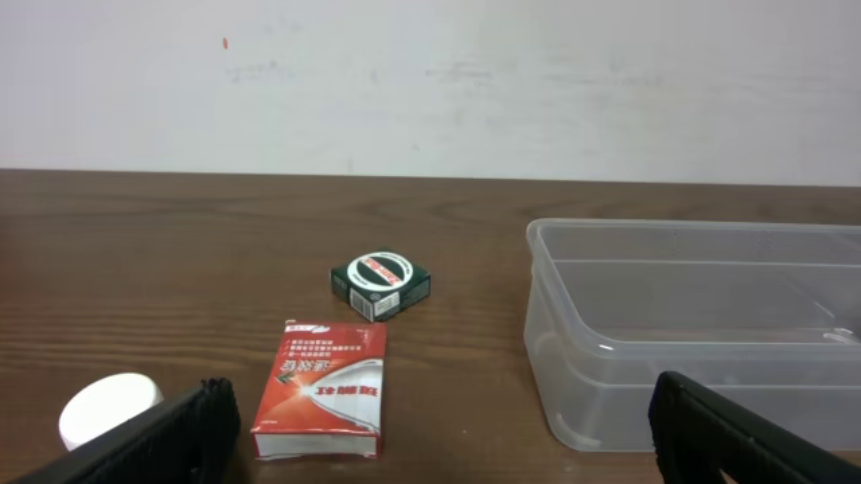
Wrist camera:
The distance separating the white round cap at (124, 394) from the fingertips is 5.5 inches.
To line the gripper up with the container at (716, 301), it needs to move 8.9 inches right.
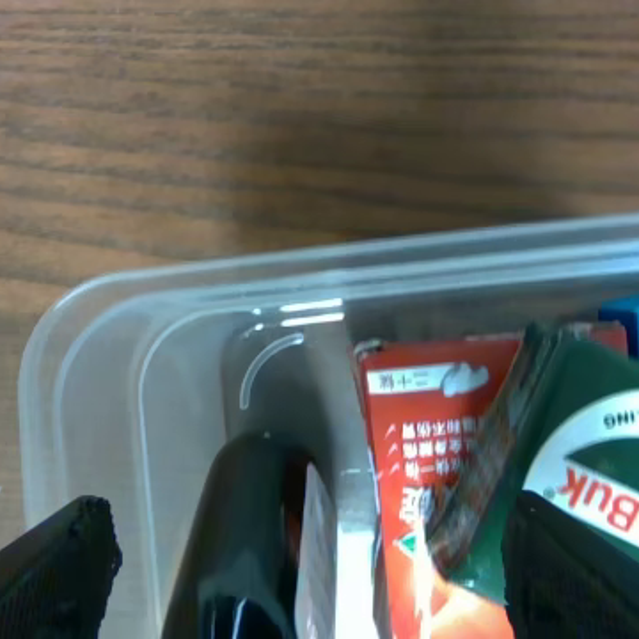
The distance separating the container at (185, 354) from the fingertips is 4.1 inches.
To line the gripper up with the bottle at (251, 593), it needs to move 0.3 inches left.
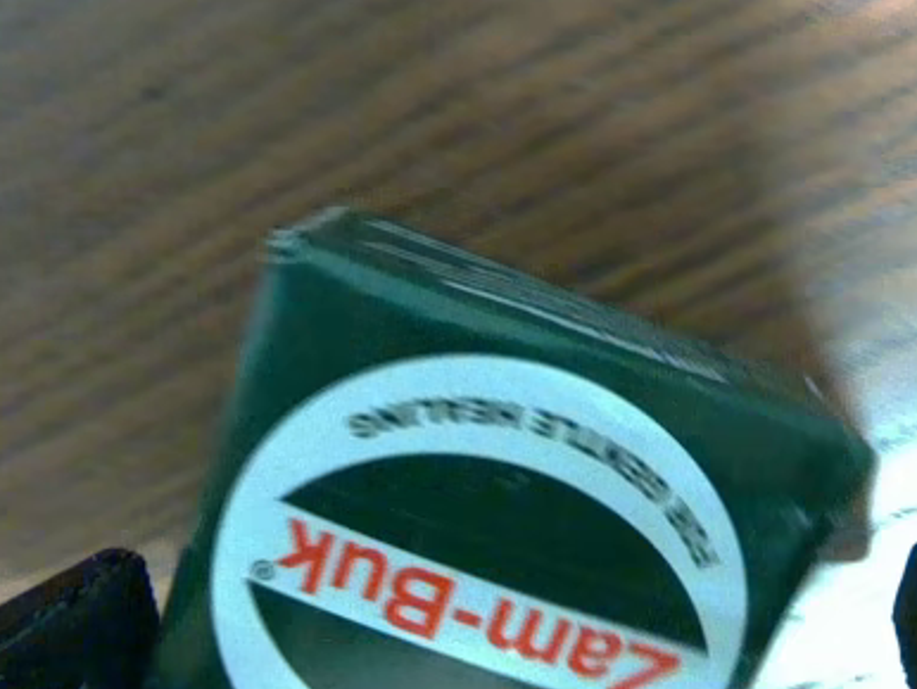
The distance separating the dark green Zam-Buk box at (526, 500) from the fingertips is 1.0 inches.
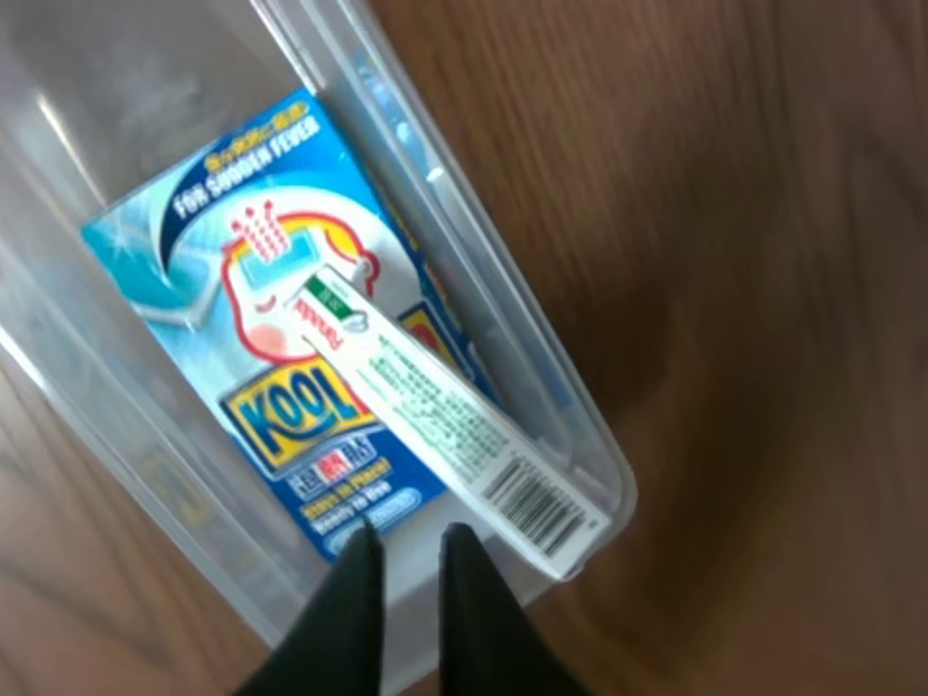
The distance separating the container at (2, 109) from the fingertips is 9.9 inches.
